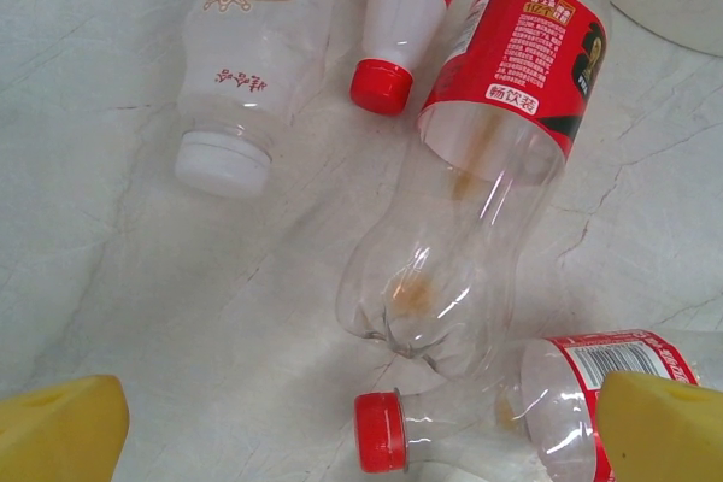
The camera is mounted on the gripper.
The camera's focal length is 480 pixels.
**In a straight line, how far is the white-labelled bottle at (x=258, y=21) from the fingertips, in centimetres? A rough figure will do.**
approx. 16cm

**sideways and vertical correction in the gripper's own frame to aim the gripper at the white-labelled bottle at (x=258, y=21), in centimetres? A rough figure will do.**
left by 4cm and up by 6cm

